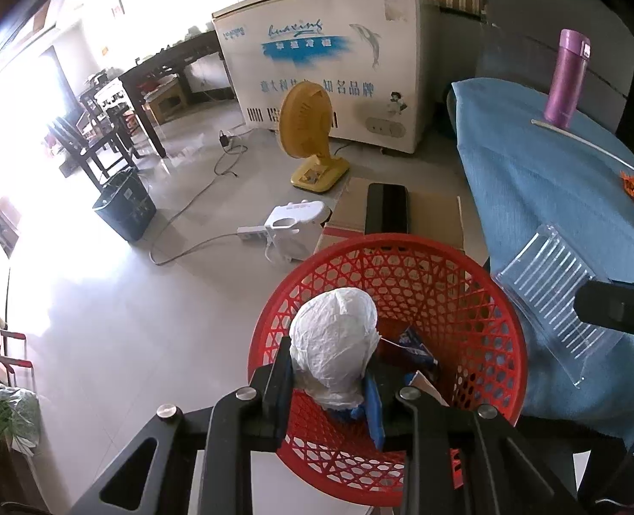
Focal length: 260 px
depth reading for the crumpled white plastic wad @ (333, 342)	9.2 centimeters
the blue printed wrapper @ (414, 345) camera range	27.8 centimeters
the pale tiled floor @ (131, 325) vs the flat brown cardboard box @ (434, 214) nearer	The flat brown cardboard box
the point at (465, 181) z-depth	104.6 centimeters
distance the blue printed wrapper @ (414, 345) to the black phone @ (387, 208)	23.4 centimeters
